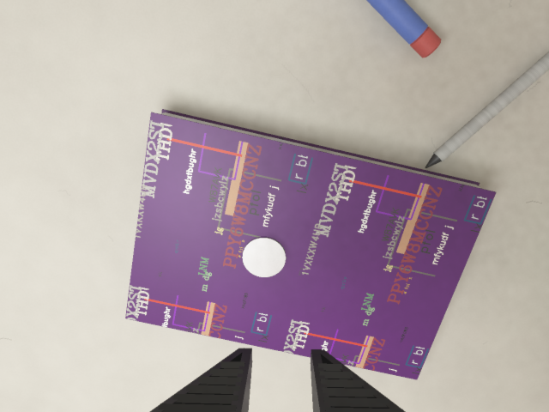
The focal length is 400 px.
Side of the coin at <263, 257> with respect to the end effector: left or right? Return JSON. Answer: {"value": "left"}
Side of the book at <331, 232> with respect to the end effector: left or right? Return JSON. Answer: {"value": "right"}
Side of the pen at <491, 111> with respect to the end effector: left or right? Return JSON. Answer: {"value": "right"}
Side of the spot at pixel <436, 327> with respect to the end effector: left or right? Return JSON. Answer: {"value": "right"}
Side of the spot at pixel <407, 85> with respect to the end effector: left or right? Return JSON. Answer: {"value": "right"}
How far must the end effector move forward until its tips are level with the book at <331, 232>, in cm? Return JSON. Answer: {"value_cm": 10.3}
